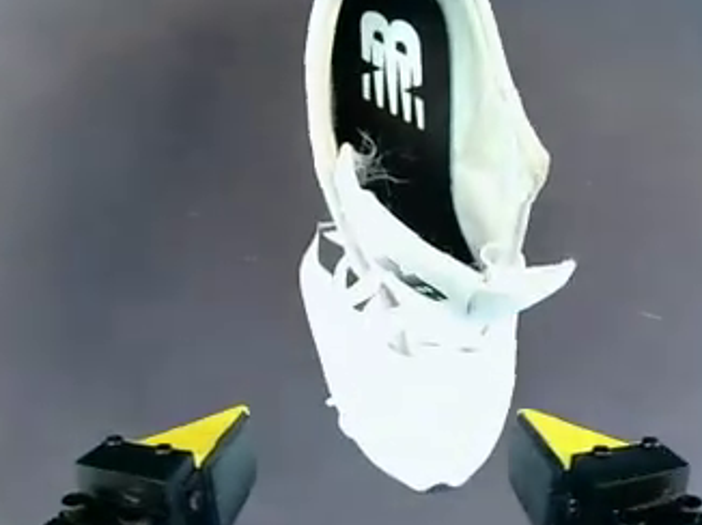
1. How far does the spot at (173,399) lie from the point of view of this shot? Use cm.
27.8
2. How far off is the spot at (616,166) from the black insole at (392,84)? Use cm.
15.2
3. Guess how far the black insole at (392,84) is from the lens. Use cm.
20.4
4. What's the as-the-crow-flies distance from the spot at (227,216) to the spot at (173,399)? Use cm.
12.9
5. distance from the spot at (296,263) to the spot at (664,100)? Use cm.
26.1
